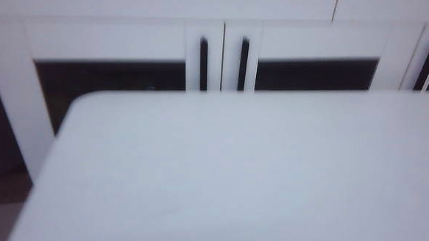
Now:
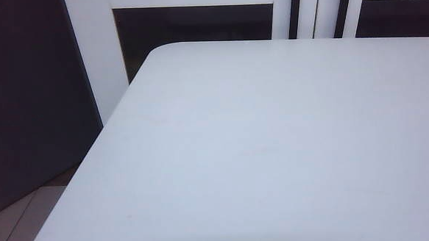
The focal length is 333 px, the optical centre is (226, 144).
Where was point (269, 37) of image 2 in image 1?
[184, 88]
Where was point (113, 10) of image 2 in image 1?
[33, 59]
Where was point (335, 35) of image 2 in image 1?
[238, 86]
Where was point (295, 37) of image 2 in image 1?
[205, 87]
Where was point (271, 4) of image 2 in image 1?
[184, 63]
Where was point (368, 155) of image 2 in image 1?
[244, 213]
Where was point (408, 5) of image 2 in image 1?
[293, 65]
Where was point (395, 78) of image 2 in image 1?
[275, 137]
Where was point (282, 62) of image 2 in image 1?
[191, 118]
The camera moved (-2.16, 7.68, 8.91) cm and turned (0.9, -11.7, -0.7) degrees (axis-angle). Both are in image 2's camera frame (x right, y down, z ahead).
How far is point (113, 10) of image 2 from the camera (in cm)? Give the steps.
Same point in image 1: (33, 59)
Lens distortion: small
Without the rotation = (33, 59) rotated by (-0.9, 11.7, 0.7) degrees = (117, 70)
Shift in y = 70 − 10 = 60 px
Pixels from centre = 70 − 144 = -74 px
Depth = (focal length × move down − pixels from centre × move ahead) / shift = (333 × 7.68 − (-74) × 8.91) / 60 = (2557.44 − (-659.34)) / 60 = 3216.78 / 60 = 53.6 cm
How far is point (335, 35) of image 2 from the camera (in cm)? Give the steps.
Same point in image 1: (238, 86)
Lens distortion: small
Without the rotation = (238, 86) rotated by (-0.9, 11.7, 0.7) degrees = (308, 90)
Shift in y = 90 − 35 = 55 px
Pixels from centre = 90 − 144 = -54 px
Depth = (focal length × move down − pixels from centre × move ahead) / shift = (333 × 7.68 − (-54) × 8.91) / 55 = (2557.44 − (-481.14)) / 55 = 3038.58 / 55 = 55.2 cm
